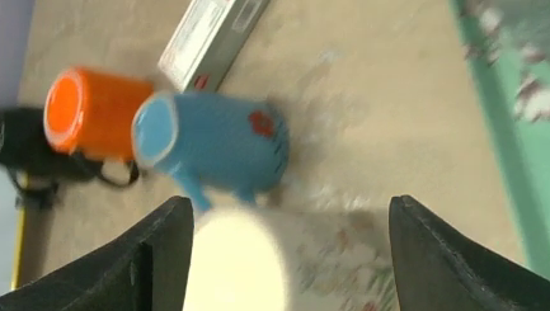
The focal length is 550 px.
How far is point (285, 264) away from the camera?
296 millimetres

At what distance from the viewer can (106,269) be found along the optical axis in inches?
3.66

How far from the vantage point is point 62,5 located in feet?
2.468

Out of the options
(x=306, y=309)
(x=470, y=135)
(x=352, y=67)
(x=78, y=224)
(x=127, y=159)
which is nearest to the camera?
(x=306, y=309)

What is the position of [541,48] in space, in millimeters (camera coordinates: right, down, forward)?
(155, -62, 312)

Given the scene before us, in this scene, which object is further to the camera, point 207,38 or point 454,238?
point 207,38

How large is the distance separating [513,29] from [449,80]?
65 mm

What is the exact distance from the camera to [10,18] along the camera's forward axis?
82.7 centimetres

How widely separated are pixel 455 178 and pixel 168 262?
271 mm

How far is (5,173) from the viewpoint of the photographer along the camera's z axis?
0.661 m

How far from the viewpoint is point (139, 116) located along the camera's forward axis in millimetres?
412

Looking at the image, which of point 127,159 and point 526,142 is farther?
point 127,159

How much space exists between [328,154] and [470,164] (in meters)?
0.113

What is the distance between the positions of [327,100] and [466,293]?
1.163ft

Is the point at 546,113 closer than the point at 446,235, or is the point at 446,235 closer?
the point at 446,235

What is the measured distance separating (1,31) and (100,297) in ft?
2.799

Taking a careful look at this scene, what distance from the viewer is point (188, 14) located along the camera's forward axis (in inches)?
19.88

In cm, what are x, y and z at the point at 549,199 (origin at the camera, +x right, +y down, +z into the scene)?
(15.6, 2.5, 30.8)

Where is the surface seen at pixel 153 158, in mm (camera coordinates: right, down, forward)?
(-86, 2, 396)

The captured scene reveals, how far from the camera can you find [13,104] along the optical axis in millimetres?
837

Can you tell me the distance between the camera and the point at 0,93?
822 millimetres

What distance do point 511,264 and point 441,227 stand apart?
0.021 metres

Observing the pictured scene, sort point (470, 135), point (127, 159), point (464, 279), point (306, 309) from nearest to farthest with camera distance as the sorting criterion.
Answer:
point (464, 279), point (306, 309), point (470, 135), point (127, 159)
